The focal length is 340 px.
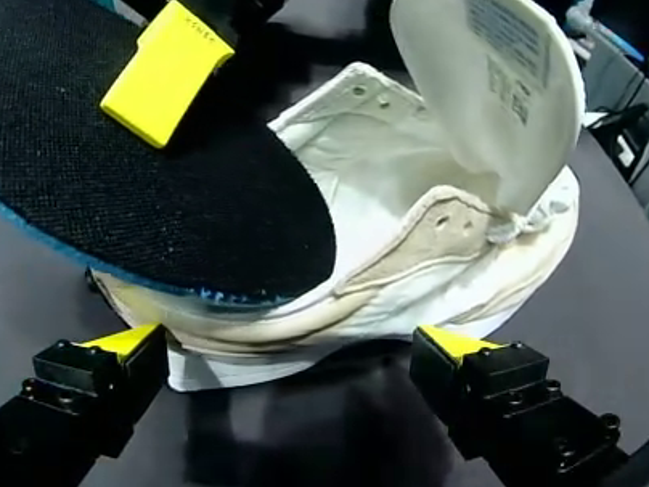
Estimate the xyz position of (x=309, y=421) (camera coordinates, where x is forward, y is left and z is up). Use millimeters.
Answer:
(159, 7, -93)

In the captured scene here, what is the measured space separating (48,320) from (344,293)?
19.9 centimetres

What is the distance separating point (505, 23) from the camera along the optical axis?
6.8cm

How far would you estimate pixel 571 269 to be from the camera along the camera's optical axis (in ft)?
0.699

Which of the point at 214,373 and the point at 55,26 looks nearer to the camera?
the point at 55,26

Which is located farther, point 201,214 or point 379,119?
point 379,119

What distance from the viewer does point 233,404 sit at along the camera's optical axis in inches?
6.28

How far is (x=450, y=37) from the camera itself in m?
0.091

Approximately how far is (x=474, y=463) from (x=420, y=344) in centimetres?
11.0

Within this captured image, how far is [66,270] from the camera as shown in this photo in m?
0.185

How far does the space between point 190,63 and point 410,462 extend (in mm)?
198

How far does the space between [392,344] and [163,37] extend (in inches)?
6.98

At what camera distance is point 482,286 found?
144 mm

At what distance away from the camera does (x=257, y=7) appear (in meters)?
0.121

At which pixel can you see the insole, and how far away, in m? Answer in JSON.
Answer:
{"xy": [77, 130], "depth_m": 0.058}

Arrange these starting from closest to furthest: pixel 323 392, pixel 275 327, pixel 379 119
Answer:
pixel 275 327, pixel 379 119, pixel 323 392

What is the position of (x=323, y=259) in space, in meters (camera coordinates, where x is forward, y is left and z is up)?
(0.119, 0.000, -0.006)

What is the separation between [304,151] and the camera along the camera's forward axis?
0.479ft
